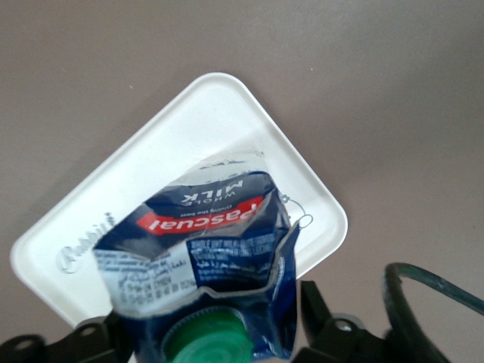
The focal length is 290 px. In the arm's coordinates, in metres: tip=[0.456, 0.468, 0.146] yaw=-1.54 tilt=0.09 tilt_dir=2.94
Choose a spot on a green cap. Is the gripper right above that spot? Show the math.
Green cap: at (208, 342)
Going straight down, the gripper lands at: (234, 213)
Gap right in the picture ≈ 0.000 m
Gap up in the picture ≈ 0.019 m, ignoring height (the point only appears below the landing spot because of the viewpoint)
Picture right, in the arm's axes = (cos(yaw), sin(yaw)) = (cos(-1.54), sin(-1.54)) = (0.031, -1.000)
Picture up, in the arm's axes = (-sin(yaw), cos(yaw)) = (1.000, 0.031)
Move = gap right × picture right + gap up × picture up = 0.000 × (0.031, -1.000) + 0.019 × (1.000, 0.031) = (0.019, 0.001) m
Target = tip + move = (0.456, 0.468) + (0.019, 0.001) = (0.475, 0.469) m
Distance to move = √(0.019² + 0.001²) = 0.019 m
Lined up (within 0.02 m)? 0.019 < 0.02, so yes
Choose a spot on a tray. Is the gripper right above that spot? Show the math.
Tray: at (68, 249)
Going straight down, the gripper lands at: (234, 213)
Gap right in the picture ≈ -0.170 m
Gap up in the picture ≈ -0.034 m
Picture right, in the arm's axes = (cos(yaw), sin(yaw)) = (cos(-1.54), sin(-1.54)) = (0.031, -1.000)
Picture up, in the arm's axes = (-sin(yaw), cos(yaw)) = (1.000, 0.031)
Move = gap right × picture right + gap up × picture up = -0.170 × (0.031, -1.000) + (-0.034) × (1.000, 0.031) = (-0.039, 0.169) m
Target = tip + move = (0.456, 0.468) + (-0.039, 0.169) = (0.417, 0.637) m
Distance to move = √((-0.039)² + 0.169²) = 0.173 m
Lined up (within 0.02 m)? 0.173 ≥ 0.02, so no
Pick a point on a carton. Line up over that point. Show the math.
Carton: at (204, 257)
Going straight down, the gripper lands at: (234, 213)
Gap right in the picture ≈ -0.002 m
Gap up in the picture ≈ 0.046 m, ignoring height (the point only appears below the landing spot because of the viewpoint)
Picture right, in the arm's axes = (cos(yaw), sin(yaw)) = (cos(-1.54), sin(-1.54)) = (0.031, -1.000)
Picture up, in the arm's axes = (-sin(yaw), cos(yaw)) = (1.000, 0.031)
Move = gap right × picture right + gap up × picture up = -0.002 × (0.031, -1.000) + 0.046 × (1.000, 0.031) = (0.046, 0.003) m
Target = tip + move = (0.456, 0.468) + (0.046, 0.003) = (0.502, 0.471) m
Distance to move = √(0.046² + 0.003²) = 0.046 m
Lined up before moving (within 0.02 m)? 0.046 ≥ 0.02, so no
